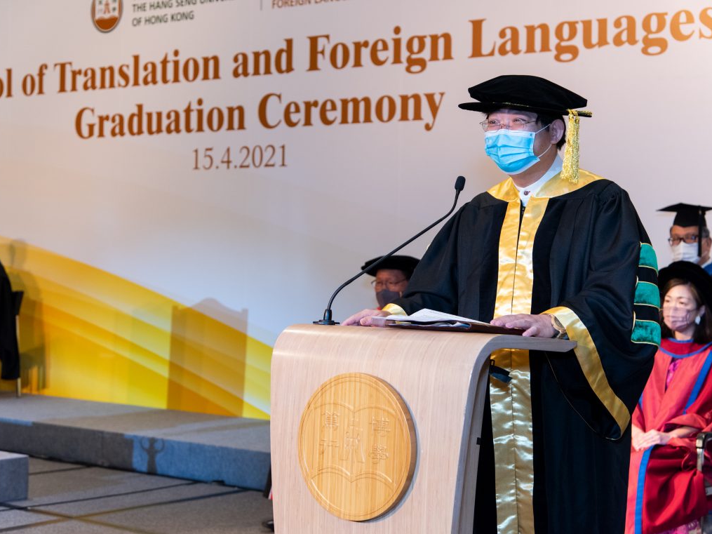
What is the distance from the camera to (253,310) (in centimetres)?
619

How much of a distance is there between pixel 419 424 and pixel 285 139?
14.9 feet

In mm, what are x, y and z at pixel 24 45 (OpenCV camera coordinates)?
(-2478, -1656, 7370)

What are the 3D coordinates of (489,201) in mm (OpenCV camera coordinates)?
(325, -160, 2381)

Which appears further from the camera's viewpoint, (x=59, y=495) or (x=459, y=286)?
(x=59, y=495)

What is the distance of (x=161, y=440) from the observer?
541 centimetres

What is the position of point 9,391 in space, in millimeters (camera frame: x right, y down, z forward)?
(-2638, 945, 7512)

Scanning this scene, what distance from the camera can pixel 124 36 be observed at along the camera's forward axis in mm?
6875

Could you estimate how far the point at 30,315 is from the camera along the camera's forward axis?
24.2 feet

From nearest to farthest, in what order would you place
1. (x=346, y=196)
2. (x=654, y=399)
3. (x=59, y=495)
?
(x=654, y=399), (x=59, y=495), (x=346, y=196)

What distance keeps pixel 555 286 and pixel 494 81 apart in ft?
1.60

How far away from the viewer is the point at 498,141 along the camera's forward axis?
7.33 feet

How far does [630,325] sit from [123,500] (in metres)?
3.35

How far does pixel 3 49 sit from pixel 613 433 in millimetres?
6622

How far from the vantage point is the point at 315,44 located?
19.8 feet

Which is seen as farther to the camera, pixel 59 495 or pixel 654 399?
pixel 59 495

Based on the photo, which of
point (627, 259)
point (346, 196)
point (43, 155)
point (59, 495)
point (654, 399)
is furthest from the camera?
point (43, 155)

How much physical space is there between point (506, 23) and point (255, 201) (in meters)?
1.92

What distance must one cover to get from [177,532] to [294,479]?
2387 mm

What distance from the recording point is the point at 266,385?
6.14 metres

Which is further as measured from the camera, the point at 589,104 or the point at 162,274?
the point at 162,274

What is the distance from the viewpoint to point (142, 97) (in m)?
6.76

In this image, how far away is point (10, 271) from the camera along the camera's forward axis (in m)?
7.46
